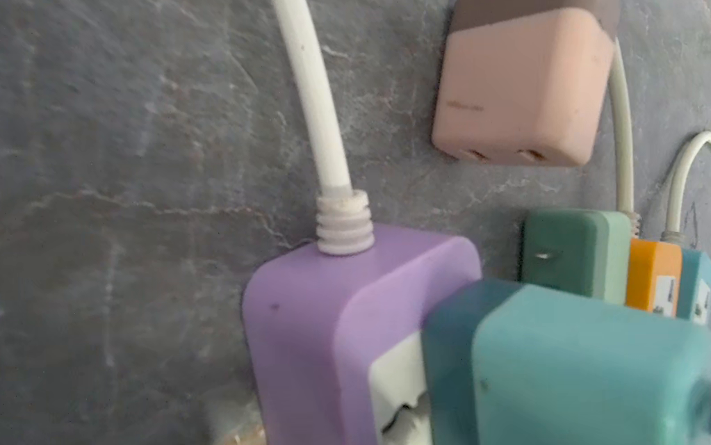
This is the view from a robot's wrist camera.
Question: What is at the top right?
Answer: A pink and brown plug adapter

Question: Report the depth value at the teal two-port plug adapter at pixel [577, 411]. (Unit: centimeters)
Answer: 7.9 cm

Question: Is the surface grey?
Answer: Yes, the surface is grey.

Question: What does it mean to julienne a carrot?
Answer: Cut it into thin matchsticks

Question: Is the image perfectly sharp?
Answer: No, slightly blurry

